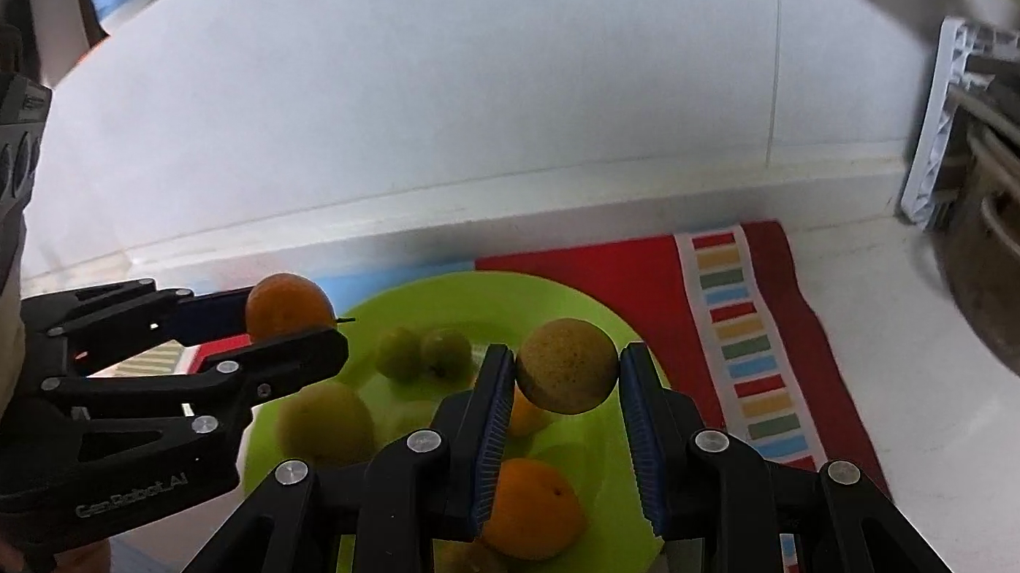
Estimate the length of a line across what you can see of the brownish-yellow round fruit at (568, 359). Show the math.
Real size ≈ 2.7 cm
Opposite edges: (568, 317), (568, 415)
Size in the image = 415 - 317 = 98 px
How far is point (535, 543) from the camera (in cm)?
13.3
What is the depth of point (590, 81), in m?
0.24
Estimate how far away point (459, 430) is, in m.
0.08
